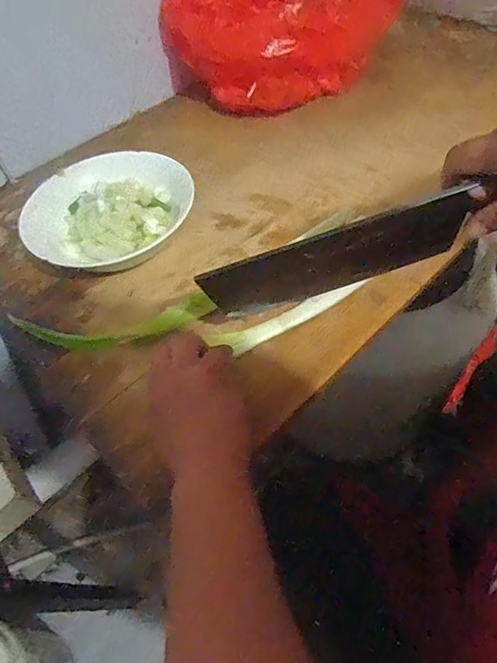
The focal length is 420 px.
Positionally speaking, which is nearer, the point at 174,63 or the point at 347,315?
the point at 347,315

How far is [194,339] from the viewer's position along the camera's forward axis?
432 mm

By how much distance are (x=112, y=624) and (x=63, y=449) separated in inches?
33.19

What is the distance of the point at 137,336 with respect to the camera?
43.1cm

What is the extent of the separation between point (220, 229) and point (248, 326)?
0.17m

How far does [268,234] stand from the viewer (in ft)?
1.78

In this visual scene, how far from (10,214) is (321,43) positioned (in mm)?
546

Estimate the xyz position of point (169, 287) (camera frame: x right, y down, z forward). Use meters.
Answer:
(-0.094, -0.053, 0.507)

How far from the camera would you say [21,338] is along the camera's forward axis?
19.37 inches

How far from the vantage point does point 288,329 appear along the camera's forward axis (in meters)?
0.45

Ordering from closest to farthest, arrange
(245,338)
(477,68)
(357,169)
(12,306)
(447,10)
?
(245,338)
(12,306)
(357,169)
(477,68)
(447,10)

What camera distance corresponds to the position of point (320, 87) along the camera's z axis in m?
0.71

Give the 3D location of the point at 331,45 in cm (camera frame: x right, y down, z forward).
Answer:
(13.2, -45.3, 67.2)

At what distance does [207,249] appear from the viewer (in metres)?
0.53

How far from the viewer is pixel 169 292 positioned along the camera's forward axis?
0.50 m

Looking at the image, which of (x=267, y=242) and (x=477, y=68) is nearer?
(x=267, y=242)

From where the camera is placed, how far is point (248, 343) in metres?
0.44

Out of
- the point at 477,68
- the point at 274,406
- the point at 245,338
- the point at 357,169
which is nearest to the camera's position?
the point at 274,406

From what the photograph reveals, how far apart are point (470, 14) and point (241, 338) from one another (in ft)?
2.91

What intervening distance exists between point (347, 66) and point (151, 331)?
0.59m

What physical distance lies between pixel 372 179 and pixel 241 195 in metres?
0.18

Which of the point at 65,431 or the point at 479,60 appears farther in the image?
the point at 479,60

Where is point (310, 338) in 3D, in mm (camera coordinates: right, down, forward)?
(65, 8, 449)
